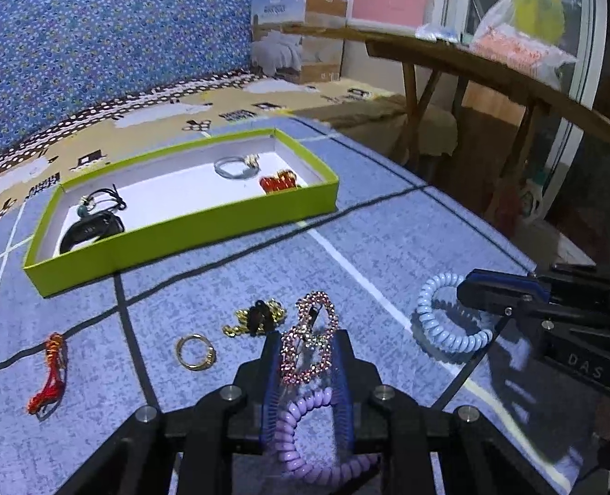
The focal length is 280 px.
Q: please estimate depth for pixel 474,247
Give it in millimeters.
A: The camera is 234 mm from pixel 474,247.
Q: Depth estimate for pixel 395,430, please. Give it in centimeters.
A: Somewhere near 5.9 cm.
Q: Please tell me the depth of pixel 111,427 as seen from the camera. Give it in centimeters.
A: Somewhere near 10.0 cm.
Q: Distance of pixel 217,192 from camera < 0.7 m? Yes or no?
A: Yes.
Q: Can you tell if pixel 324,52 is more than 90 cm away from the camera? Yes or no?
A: Yes.
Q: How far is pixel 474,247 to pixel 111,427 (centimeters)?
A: Roughly 31.2 cm in a straight line.
